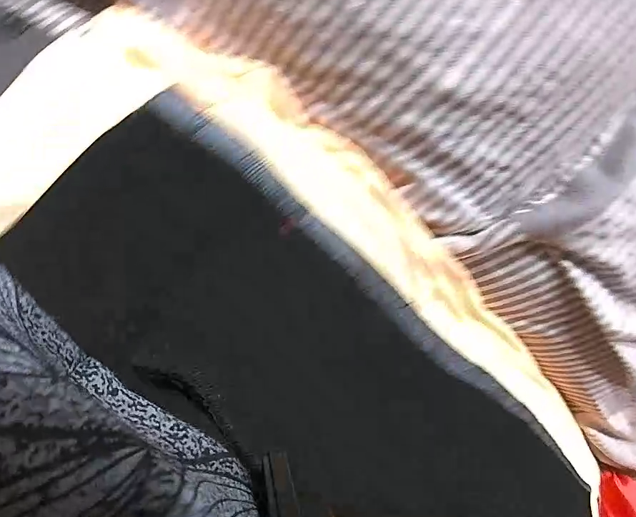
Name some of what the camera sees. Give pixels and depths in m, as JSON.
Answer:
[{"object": "black mat", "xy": [229, 307], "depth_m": 0.250}]

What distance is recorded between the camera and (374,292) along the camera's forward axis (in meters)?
0.358

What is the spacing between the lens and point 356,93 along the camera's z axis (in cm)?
39.2

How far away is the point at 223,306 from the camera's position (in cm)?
24.7

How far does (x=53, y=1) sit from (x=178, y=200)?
0.763ft

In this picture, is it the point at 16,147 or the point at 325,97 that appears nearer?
the point at 16,147

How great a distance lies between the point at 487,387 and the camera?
1.429 feet

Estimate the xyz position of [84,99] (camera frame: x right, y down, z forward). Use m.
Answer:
(-0.146, -0.112, 0.253)

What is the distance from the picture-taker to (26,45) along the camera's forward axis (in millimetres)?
255

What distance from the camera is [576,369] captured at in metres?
0.538

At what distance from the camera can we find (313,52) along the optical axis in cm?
37.1

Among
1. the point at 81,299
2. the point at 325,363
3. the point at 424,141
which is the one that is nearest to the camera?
the point at 81,299

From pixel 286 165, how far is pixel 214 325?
0.505 feet

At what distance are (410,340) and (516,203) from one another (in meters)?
0.188

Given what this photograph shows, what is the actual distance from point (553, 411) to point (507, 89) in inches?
16.26

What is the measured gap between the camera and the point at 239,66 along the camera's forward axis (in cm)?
35.4

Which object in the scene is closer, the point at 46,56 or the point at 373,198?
the point at 46,56

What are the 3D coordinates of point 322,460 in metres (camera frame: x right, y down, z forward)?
(0.006, 0.120, 0.250)
